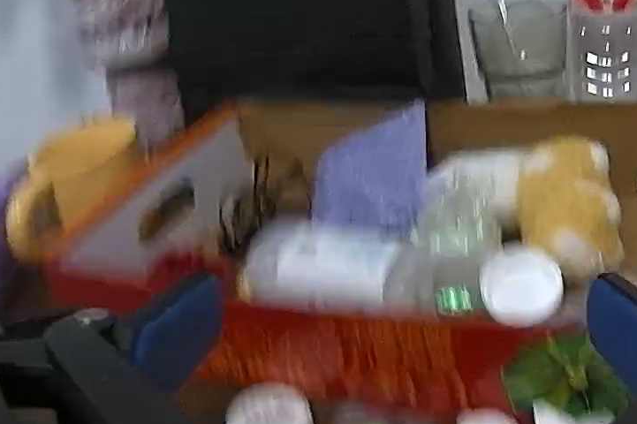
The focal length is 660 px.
Width across the yellow plush seen at <570, 212>, please. Spell it out. Answer: fifty-six millimetres
checking depth order, the yellow plush seen at <570, 212> or the purple cloth seen at <373, 172> nearer the camera? Answer: the yellow plush
